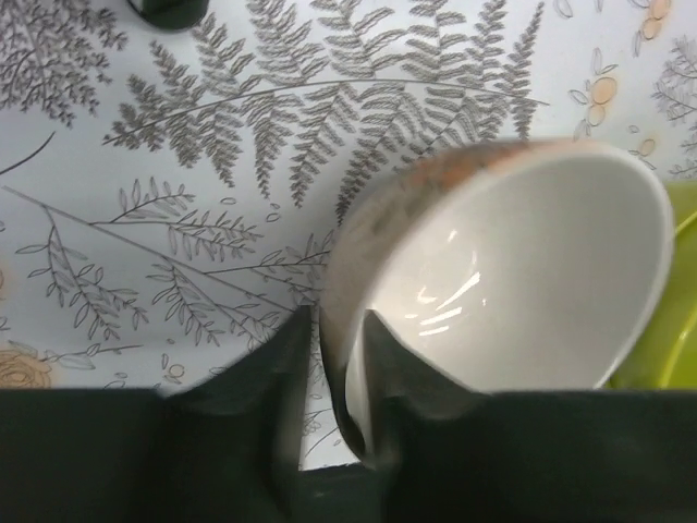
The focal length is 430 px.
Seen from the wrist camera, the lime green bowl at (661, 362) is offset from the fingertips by 11.4 centimetres right.
